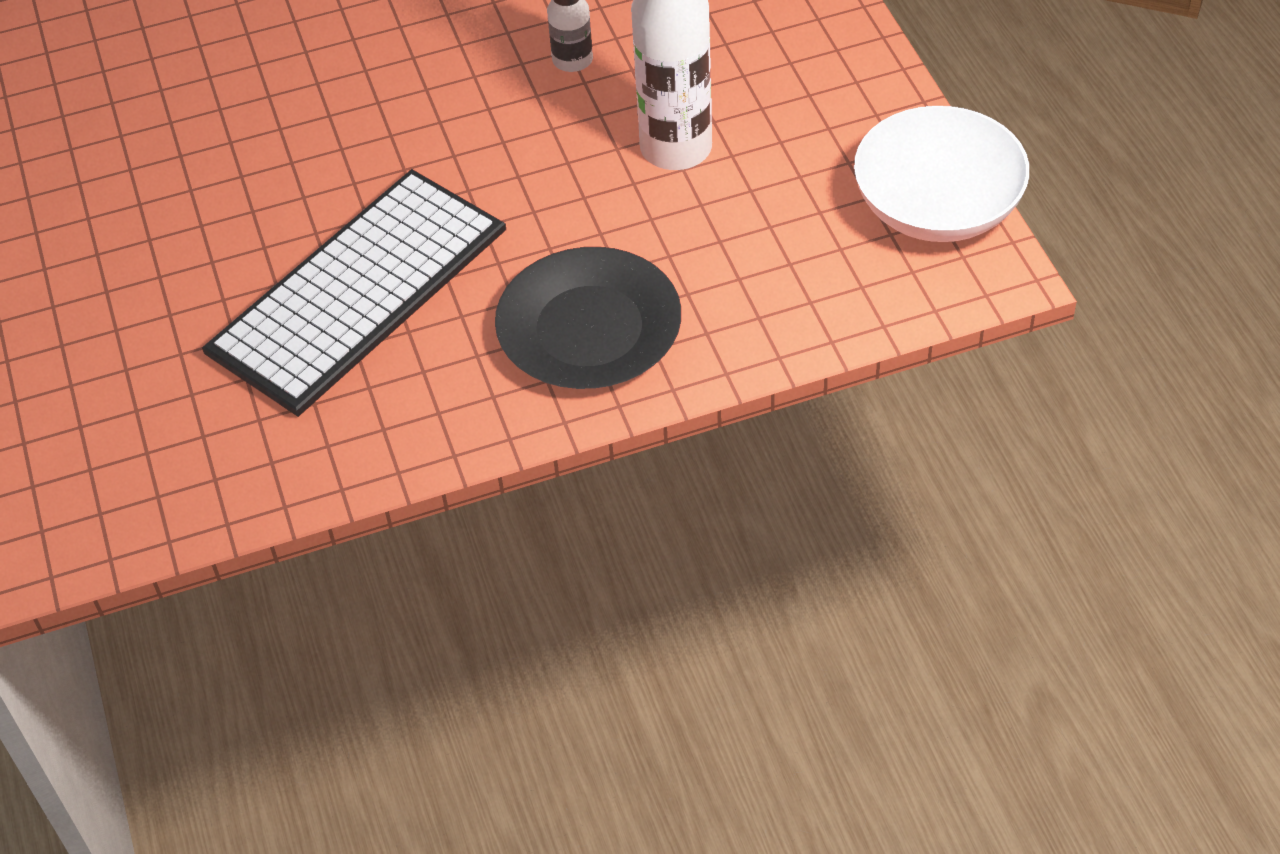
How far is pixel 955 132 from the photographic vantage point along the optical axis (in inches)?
82.80

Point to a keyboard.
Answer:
(353, 291)

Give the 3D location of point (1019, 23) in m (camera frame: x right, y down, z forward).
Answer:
(0.609, -0.648, 3.302)

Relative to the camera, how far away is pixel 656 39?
78.51 inches

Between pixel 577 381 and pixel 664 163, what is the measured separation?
304 mm

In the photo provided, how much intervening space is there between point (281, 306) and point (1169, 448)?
1.315m

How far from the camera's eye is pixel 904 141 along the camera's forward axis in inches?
82.85

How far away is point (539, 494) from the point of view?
2.776 m

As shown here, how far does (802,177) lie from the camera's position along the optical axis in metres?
2.117

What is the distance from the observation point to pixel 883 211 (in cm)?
200.8

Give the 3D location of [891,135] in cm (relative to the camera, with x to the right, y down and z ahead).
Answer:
(25.6, -29.7, 209.6)

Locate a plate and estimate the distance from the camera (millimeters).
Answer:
(588, 317), 2009 millimeters

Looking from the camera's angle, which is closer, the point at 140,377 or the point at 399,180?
the point at 140,377

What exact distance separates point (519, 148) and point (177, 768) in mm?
926

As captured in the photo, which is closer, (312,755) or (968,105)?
(312,755)

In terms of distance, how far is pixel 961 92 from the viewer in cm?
321.1

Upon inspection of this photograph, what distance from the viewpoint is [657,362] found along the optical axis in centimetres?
195.2

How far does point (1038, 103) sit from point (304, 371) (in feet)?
5.264

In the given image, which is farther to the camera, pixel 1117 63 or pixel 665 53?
pixel 1117 63
